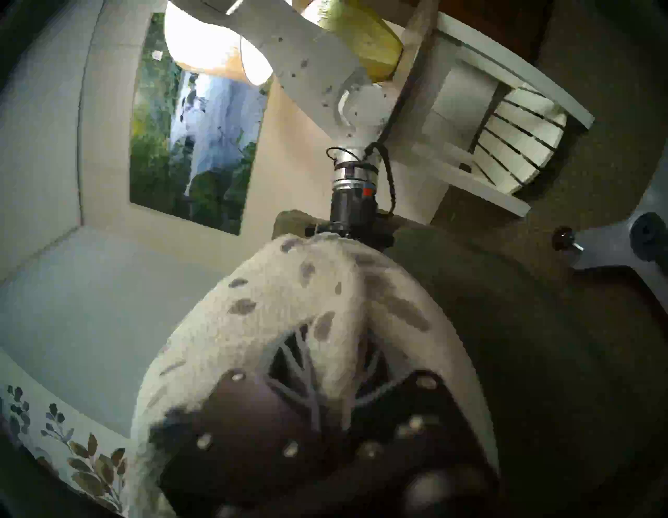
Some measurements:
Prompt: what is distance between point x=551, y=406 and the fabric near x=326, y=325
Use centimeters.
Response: about 26.4 cm

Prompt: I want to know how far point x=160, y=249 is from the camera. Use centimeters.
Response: about 172.1 cm

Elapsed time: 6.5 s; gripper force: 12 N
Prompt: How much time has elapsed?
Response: The elapsed time is 6.5 s.

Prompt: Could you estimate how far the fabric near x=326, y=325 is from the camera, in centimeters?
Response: about 9.8 cm

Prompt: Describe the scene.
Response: A pale robot arm with dark spots reaches into a room, with a spotted, cream-coloured fabric covering close to the camera. Behind it are a glowing lamp, a landscape picture on a pale wall and a white slatted chair. A leafy patterned surface shows at the lower left.

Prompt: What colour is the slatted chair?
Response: The slatted chair is white.

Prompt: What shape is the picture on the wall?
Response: Rectangular.

